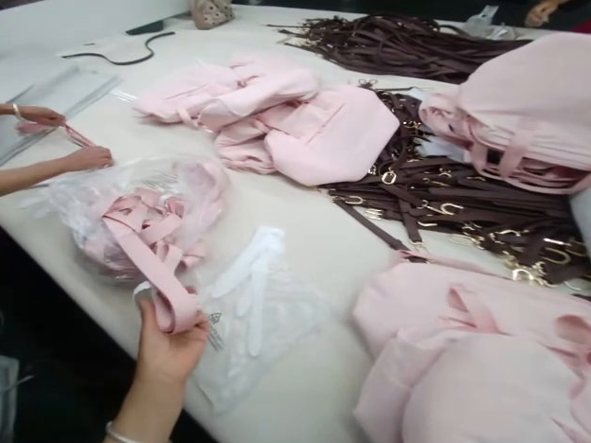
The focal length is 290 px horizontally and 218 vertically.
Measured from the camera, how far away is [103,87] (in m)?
0.866

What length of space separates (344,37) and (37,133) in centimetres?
119.2

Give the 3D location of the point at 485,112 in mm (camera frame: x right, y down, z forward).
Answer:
(336, -259, 531)

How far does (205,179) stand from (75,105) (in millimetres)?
764

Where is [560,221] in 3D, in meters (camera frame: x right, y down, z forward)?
(0.469, -0.013, 0.628)

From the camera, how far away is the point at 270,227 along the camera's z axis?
61.9 centimetres

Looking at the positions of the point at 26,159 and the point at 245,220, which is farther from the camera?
the point at 26,159

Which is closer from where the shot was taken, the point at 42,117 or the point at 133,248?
the point at 133,248

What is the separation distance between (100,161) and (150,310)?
0.506 m

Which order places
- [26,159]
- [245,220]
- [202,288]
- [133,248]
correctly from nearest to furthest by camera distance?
1. [133,248]
2. [202,288]
3. [245,220]
4. [26,159]

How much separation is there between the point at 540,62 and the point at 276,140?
483 millimetres

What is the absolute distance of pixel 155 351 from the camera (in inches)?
15.56

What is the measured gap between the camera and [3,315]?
49.68 inches

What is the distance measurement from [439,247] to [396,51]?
87.2 cm

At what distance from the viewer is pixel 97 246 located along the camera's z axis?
47.3 cm

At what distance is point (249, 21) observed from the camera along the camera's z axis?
1.234 m

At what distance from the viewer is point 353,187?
0.662m

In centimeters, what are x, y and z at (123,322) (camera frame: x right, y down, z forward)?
(-30.2, 22.8, 53.9)

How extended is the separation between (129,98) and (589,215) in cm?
119.5

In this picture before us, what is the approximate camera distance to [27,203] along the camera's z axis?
25.60 inches

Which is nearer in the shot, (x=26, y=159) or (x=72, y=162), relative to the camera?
(x=72, y=162)

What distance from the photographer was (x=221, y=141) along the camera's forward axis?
27.72 inches

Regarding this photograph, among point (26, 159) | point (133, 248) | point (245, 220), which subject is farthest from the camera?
point (26, 159)
